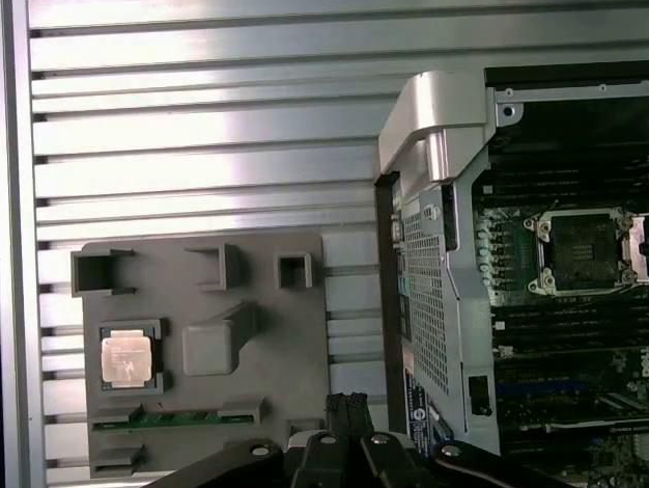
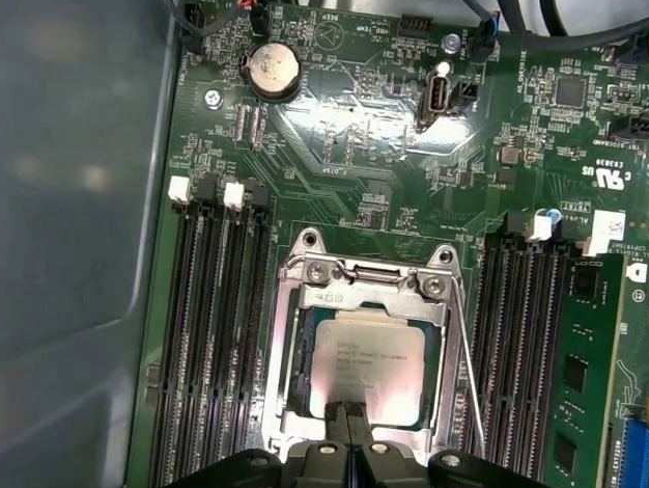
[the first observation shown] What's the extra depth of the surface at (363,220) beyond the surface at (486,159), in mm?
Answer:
approximately 152 mm
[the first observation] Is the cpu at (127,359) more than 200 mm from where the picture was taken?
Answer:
yep
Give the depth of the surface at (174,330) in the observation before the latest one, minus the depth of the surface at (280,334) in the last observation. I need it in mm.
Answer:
201 mm
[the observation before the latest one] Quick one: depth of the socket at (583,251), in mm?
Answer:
approximately 360 mm
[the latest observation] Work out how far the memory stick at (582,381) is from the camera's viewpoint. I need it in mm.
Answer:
approximately 147 mm
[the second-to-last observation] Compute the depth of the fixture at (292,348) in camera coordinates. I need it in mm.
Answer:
approximately 368 mm
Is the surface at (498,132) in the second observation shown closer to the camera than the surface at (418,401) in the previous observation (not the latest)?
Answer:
yep
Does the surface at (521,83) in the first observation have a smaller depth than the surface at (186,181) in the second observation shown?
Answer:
nope
